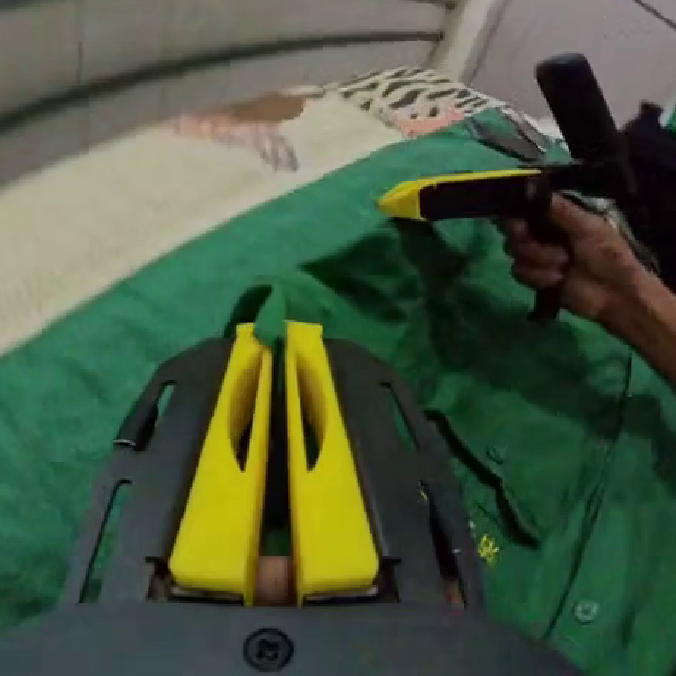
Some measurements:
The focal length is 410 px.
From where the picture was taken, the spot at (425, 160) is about sixty centimetres away.
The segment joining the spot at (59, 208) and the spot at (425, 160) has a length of fifty-two centimetres.
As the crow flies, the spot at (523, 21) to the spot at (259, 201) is two hundred forty centimetres.
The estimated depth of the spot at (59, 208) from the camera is thirty-five centimetres.
